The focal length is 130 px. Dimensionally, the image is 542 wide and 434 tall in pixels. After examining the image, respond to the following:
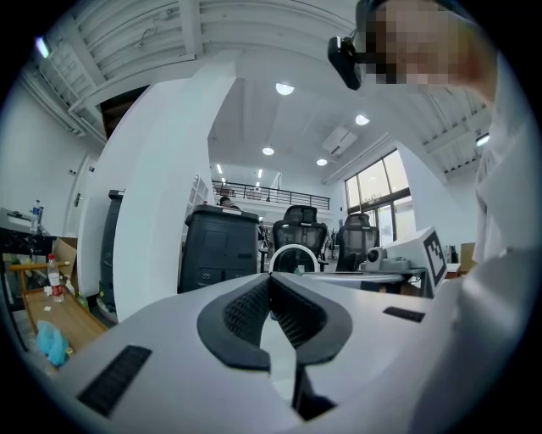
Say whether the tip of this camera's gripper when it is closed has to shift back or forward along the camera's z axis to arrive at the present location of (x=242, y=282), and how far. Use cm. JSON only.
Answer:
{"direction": "back", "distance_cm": 2.3}

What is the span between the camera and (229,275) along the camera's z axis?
800 millimetres

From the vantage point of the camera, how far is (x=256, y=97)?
11.652ft

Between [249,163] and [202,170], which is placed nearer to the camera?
[202,170]

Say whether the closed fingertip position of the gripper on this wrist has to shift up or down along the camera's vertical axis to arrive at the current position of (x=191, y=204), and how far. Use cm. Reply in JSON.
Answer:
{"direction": "up", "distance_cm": 21.1}

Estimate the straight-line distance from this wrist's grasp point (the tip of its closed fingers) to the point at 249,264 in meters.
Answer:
0.851

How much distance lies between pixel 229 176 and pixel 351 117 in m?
6.181

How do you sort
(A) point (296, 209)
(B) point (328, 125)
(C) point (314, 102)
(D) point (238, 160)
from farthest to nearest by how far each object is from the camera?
(D) point (238, 160)
(B) point (328, 125)
(C) point (314, 102)
(A) point (296, 209)

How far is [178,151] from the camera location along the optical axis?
1.474 feet

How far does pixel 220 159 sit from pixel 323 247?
6.762m

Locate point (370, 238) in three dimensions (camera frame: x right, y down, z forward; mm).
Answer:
(988, 243, 1054)

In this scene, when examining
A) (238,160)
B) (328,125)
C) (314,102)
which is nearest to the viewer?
(314,102)

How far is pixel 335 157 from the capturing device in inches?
221.64

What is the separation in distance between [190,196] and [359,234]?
2363mm

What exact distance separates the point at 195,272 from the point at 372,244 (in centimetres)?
154.5

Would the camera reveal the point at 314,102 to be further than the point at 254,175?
No

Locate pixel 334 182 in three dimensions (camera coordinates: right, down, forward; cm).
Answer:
(376.3, -181.6, 682.5)

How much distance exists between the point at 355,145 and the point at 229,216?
6.437 metres

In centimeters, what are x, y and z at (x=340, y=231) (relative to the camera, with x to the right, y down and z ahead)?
(64.7, 16.6, 108.7)

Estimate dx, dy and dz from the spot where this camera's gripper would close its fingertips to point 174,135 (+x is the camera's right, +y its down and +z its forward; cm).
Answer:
(-43.3, -40.6, 32.8)

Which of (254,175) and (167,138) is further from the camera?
(254,175)

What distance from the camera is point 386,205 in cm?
397.7

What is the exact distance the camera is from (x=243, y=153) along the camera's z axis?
19.978 ft

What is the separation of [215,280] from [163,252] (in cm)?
43.7

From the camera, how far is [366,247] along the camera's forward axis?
1.059 metres

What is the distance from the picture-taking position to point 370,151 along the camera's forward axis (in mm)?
4243

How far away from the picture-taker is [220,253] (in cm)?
80.5
